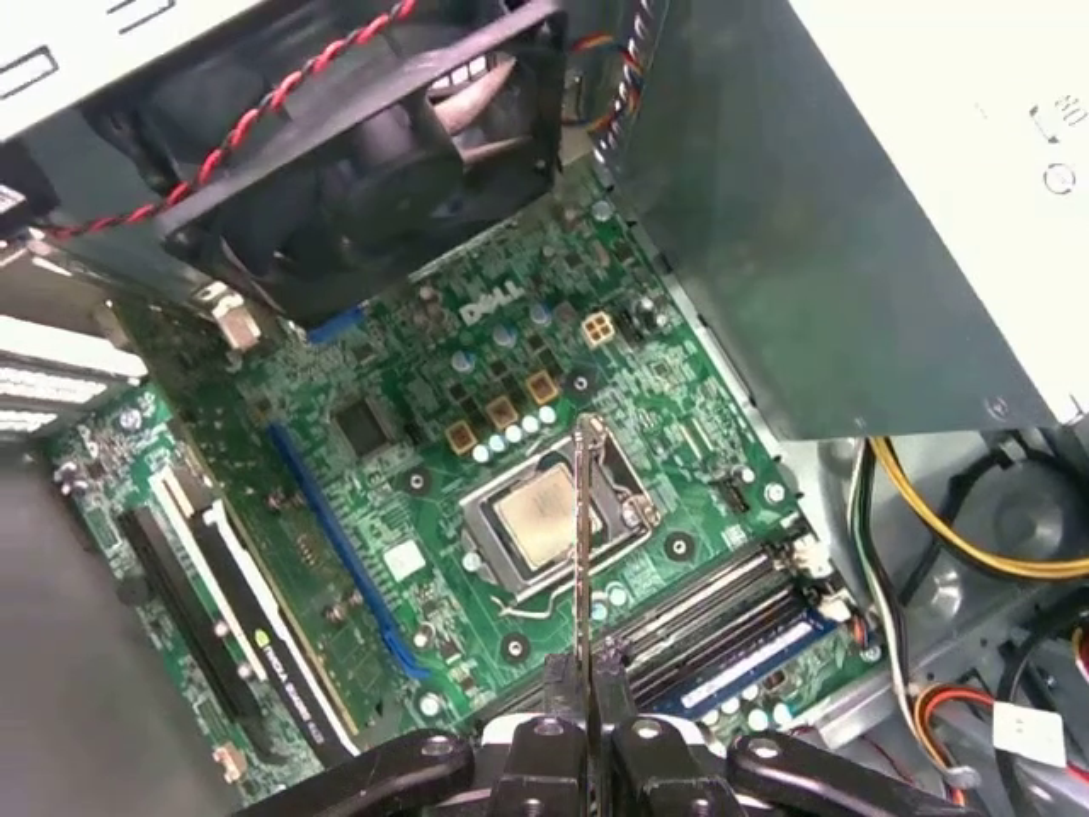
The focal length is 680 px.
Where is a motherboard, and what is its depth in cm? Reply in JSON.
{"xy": [353, 489], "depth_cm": 26.4}
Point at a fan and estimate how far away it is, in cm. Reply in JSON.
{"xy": [417, 143], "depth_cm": 15.8}
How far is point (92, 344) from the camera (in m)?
0.218
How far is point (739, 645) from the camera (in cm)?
25.1
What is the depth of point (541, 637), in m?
0.261
